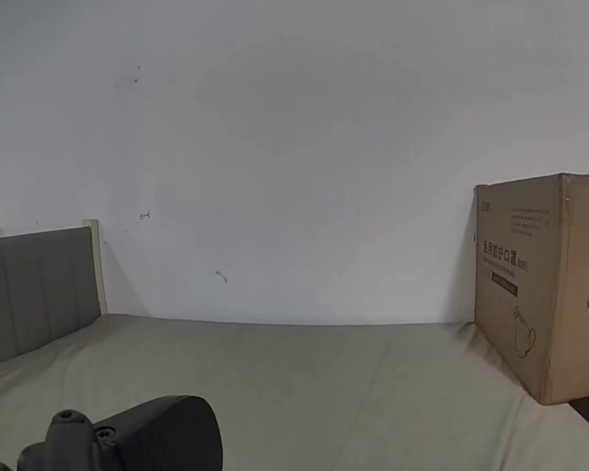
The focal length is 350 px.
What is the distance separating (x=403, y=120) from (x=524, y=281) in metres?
0.70

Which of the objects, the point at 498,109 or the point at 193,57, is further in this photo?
the point at 193,57

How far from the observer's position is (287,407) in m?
0.71

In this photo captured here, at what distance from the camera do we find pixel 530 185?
660 mm

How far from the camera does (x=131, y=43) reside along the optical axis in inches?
52.97

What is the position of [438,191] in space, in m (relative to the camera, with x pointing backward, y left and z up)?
(-1.134, -0.487, 0.153)

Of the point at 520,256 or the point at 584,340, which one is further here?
the point at 520,256

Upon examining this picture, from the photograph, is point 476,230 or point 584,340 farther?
point 476,230

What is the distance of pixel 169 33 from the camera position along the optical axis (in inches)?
51.30

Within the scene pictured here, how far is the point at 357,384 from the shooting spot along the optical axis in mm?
777

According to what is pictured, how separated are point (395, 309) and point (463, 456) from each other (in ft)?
2.45

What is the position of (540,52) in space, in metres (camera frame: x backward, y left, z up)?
(-0.988, -0.881, 0.721)

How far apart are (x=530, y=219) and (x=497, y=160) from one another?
0.52 metres

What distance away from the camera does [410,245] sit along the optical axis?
1170 mm

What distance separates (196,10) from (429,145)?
3.609ft

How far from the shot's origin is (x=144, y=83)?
133.9cm

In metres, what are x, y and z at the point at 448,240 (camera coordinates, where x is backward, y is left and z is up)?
(-1.141, -0.527, -0.020)

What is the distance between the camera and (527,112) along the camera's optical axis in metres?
1.03

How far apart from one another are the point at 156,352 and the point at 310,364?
479mm

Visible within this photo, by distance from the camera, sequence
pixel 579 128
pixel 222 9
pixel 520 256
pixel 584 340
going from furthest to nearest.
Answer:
pixel 222 9 → pixel 579 128 → pixel 520 256 → pixel 584 340

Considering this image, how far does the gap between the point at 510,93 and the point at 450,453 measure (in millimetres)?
1181

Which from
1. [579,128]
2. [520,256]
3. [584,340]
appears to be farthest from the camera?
[579,128]

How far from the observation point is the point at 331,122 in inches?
46.97
